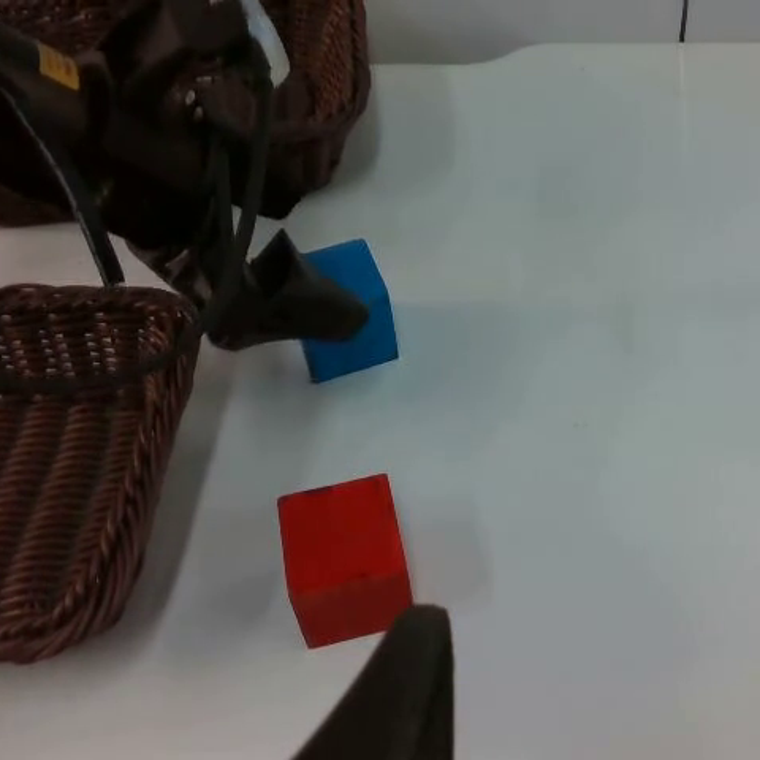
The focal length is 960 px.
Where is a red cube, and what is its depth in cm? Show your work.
Pixel: (345, 569)
Edges: (328, 487), (359, 635)
Apparent size = √((359 - 328)² + (635 - 487)²) = 151 px
Actual size ≈ 6.5 cm
Depth = focal length · actual size / apparent size = 960 · 6.5 / 151 = 41.3 cm
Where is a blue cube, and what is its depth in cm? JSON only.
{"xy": [345, 262], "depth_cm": 50.2}
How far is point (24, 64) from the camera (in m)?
0.332
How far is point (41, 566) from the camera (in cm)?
43.7
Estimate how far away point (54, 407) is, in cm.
49.9
